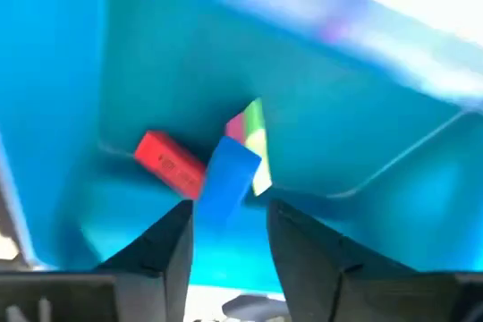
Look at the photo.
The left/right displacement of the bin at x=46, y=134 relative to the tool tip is 2.2 in left.
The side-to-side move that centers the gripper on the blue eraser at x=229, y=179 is 0.1 in right.
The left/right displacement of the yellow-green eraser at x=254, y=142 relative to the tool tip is 0.5 in right.
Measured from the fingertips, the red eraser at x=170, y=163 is 2.0 in away.
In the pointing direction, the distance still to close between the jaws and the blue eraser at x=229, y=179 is 0.8 in.
